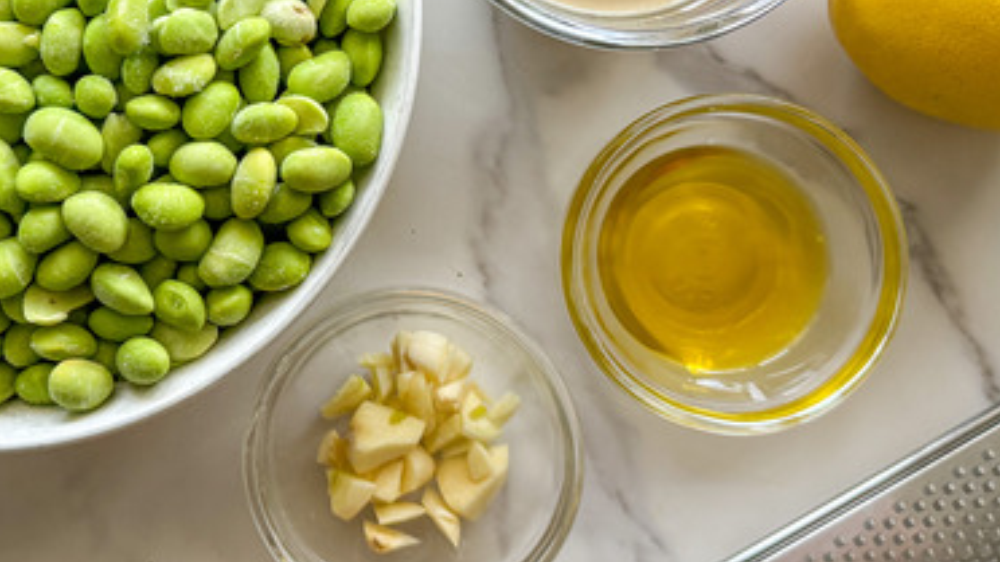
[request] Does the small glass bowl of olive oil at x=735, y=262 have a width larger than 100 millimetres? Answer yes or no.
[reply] No.
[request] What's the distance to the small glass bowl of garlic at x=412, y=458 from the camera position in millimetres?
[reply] Around 452 millimetres.
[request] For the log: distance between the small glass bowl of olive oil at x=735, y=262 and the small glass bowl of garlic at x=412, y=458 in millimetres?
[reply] Around 95 millimetres.
